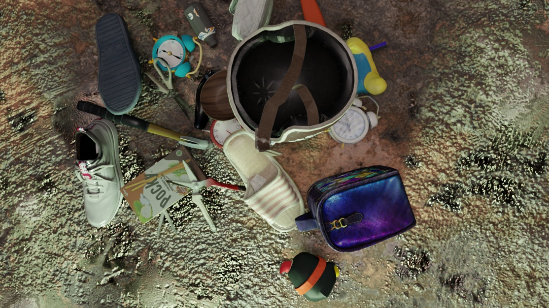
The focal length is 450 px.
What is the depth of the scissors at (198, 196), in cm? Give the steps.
Opposite edges: (182, 161), (215, 231)
Actual size parallel to the image plane ~ 18.1 cm
Size in pixels = sqrt((215 - 182)**2 + (231 - 161)**2) = 77 px
Distance from the camera = focal length * actual size / size in pixels = 450 * 18.1 / 77 = 105.8 cm
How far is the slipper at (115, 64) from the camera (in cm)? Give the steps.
Opposite edges: (116, 13), (120, 115)
Actual size parallel to the image plane ~ 24.1 cm
Size in pixels = sqrt((120 - 116)**2 + (115 - 13)**2) = 102 px
Distance from the camera = focal length * actual size / size in pixels = 450 * 24.1 / 102 = 106.3 cm
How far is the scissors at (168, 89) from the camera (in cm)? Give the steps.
Opposite edges: (152, 59), (189, 119)
Actual size parallel to the image plane ~ 16.6 cm
Size in pixels = sqrt((189 - 152)**2 + (119 - 59)**2) = 70 px
Distance from the camera = focal length * actual size / size in pixels = 450 * 16.6 / 70 = 106.7 cm
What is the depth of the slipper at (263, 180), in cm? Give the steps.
Opposite edges: (230, 134), (295, 229)
Actual size parallel to the image plane ~ 25.6 cm
Size in pixels = sqrt((295 - 230)**2 + (229 - 134)**2) = 115 px
Distance from the camera = focal length * actual size / size in pixels = 450 * 25.6 / 115 = 100.2 cm
